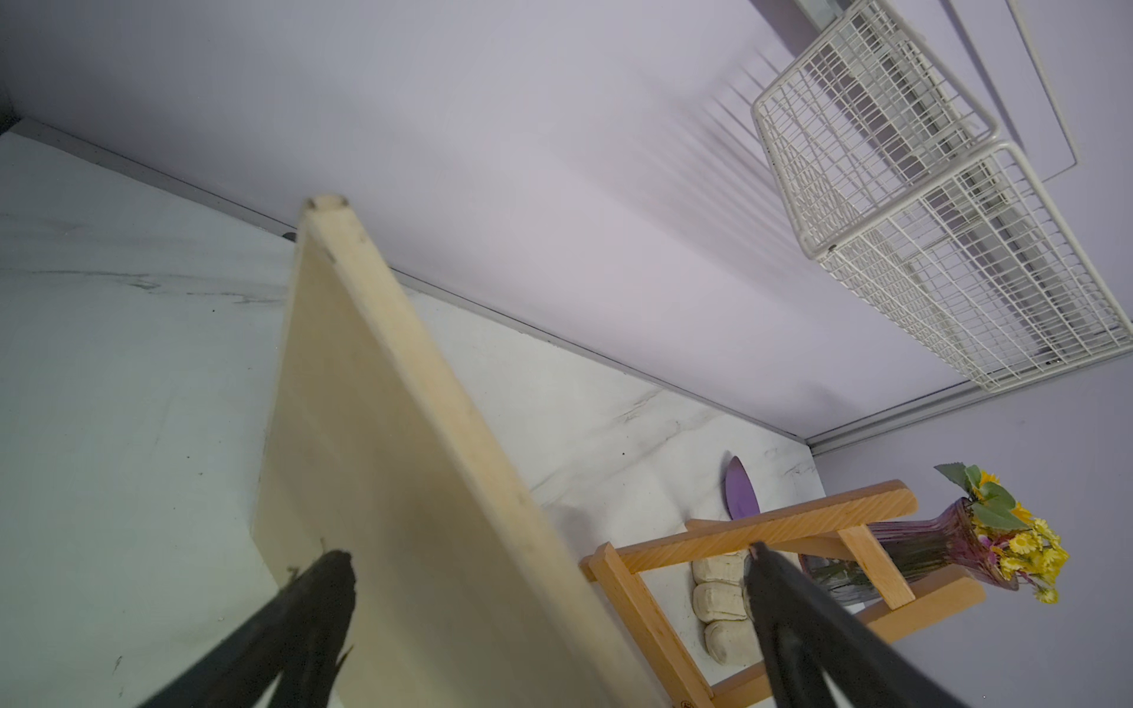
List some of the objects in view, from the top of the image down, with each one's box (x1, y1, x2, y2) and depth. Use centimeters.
- purple utensil: [724, 456, 760, 520], 58.8 cm
- yellow flower bouquet: [935, 463, 1069, 604], 43.4 cm
- wooden rack: [580, 481, 985, 708], 30.4 cm
- purple glass vase: [800, 498, 1019, 605], 50.7 cm

